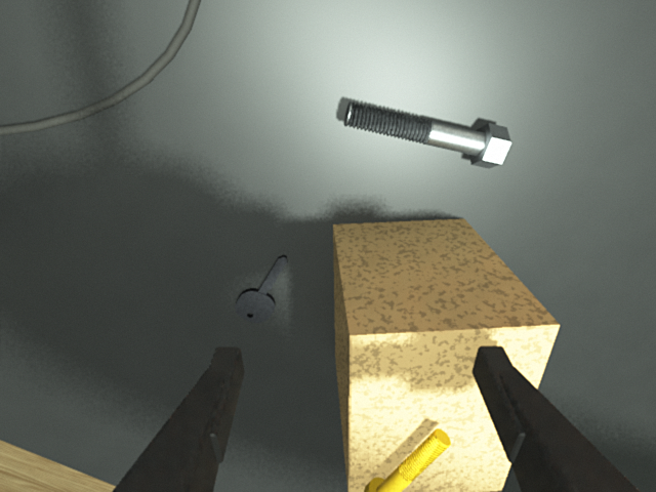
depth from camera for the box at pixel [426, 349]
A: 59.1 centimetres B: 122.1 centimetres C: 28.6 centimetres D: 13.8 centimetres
D
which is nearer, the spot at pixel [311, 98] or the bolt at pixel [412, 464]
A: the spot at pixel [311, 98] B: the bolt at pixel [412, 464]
B
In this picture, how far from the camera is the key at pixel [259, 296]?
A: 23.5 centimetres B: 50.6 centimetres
A
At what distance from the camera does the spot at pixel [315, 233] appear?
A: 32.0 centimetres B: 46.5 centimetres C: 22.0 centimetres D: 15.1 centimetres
C
